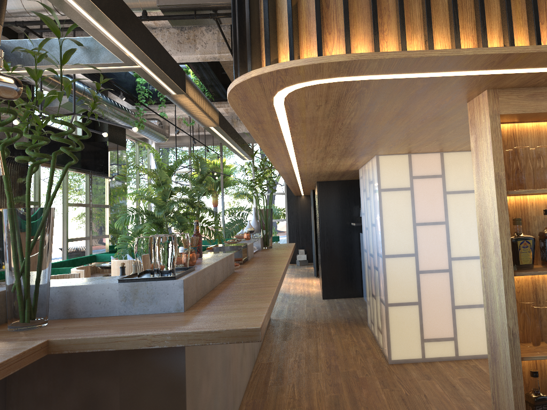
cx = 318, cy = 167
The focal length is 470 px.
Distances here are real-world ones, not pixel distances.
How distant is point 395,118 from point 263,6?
4.11ft

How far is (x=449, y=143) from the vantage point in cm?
417

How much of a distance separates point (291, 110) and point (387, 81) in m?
0.64

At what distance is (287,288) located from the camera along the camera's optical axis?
9.52 metres

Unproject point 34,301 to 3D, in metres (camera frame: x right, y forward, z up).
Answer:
(-1.21, 2.02, -0.58)

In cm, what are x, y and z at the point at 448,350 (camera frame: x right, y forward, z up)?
(126, 458, -177)

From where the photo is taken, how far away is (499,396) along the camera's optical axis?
2289 millimetres

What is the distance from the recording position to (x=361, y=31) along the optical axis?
1.82m

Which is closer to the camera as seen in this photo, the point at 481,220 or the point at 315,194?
the point at 481,220

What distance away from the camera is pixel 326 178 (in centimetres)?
756

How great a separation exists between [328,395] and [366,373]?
0.58m

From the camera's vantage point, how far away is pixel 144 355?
7.28 feet

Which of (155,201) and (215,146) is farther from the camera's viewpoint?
(215,146)

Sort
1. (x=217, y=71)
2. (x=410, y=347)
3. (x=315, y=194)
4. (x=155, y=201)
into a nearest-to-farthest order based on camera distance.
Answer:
(x=410, y=347) → (x=217, y=71) → (x=315, y=194) → (x=155, y=201)

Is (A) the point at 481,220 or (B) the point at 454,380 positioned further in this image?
(B) the point at 454,380

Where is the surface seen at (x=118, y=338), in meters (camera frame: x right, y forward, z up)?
(-0.78, 1.84, -0.67)

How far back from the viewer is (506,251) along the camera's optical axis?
7.18 feet

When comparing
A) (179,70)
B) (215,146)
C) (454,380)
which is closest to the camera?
(179,70)

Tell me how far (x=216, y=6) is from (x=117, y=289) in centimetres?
278

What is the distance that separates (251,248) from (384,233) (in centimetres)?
139

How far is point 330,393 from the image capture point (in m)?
3.89

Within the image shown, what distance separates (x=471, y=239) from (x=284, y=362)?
87.9 inches

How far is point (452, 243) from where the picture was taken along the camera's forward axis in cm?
468
